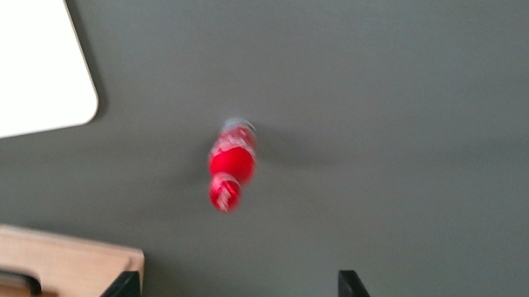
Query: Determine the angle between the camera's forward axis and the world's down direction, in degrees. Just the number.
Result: 19
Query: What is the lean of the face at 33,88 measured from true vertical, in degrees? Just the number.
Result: 89
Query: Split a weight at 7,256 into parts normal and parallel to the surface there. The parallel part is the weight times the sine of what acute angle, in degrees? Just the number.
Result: 84
